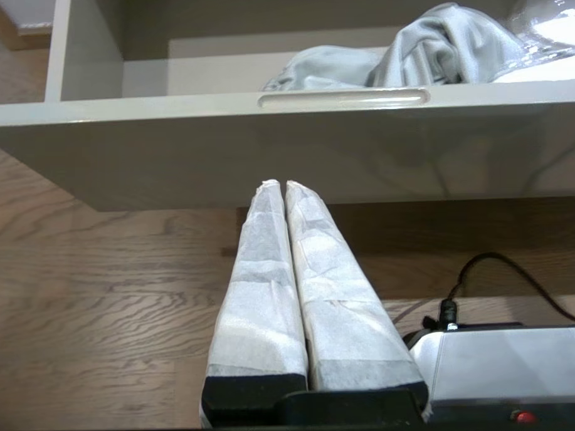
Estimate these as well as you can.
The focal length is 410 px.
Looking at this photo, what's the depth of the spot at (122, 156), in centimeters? 35.1
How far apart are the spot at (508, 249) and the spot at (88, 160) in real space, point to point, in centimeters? 86.5
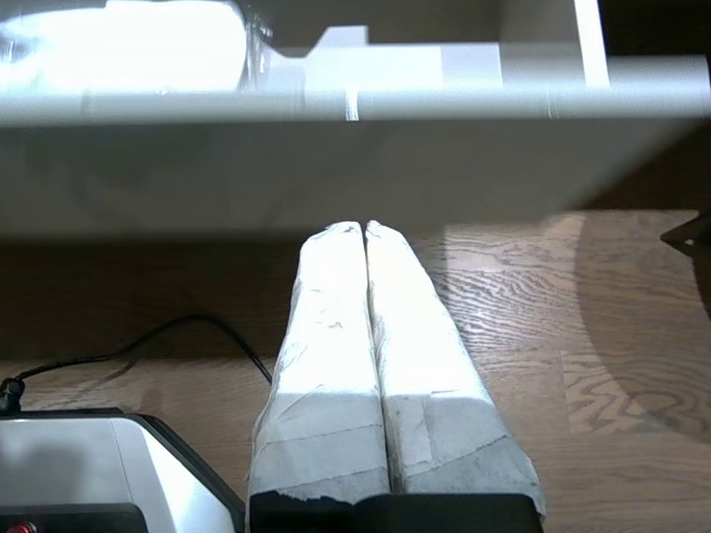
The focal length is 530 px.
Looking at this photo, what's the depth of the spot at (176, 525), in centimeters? 54.4
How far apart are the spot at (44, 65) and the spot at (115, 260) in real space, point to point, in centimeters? 45.3
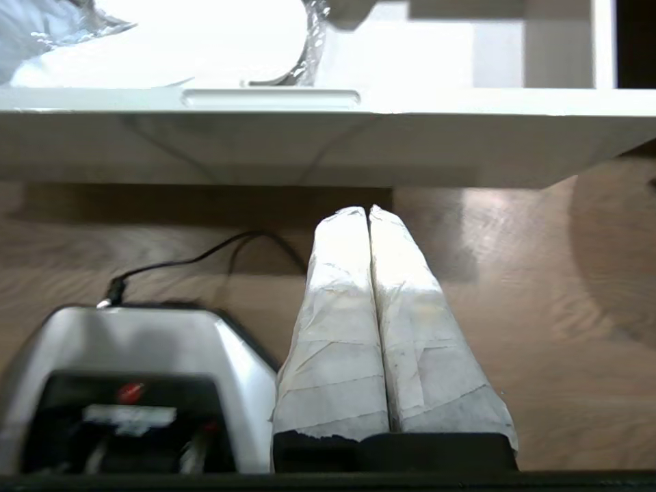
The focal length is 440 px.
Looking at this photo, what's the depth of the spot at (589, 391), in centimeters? 82.6
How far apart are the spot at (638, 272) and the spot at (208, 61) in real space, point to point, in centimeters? 84.4
